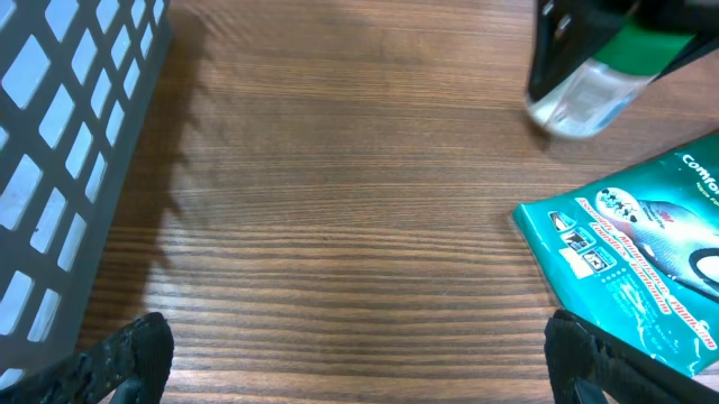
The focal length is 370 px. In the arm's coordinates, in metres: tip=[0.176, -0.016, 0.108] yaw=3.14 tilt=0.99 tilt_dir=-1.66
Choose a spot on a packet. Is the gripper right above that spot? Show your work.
Packet: pixel (622, 235)
Where the gripper would land: (330, 374)
Offset right in the picture ≈ 0.200 m
Offset up in the picture ≈ 0.089 m
Picture right, in the arm's axes = (cos(yaw), sin(yaw)) = (cos(3.14), sin(3.14)) = (-1.000, 0.002)
Picture up, in the arm's axes = (-sin(yaw), cos(yaw)) = (-0.002, -1.000)
Move = offset right × picture right + offset up × picture up = 0.200 × (-1.000, 0.002) + 0.089 × (-0.002, -1.000) = (-0.200, -0.089) m
Target = tip + move = (0.176, -0.016) + (-0.200, -0.089) = (-0.024, -0.105) m
Length of the move = √((-0.200)² + (-0.089)²) = 0.219 m
Lined up (within 0.02 m)? 0.219 ≥ 0.02, so no
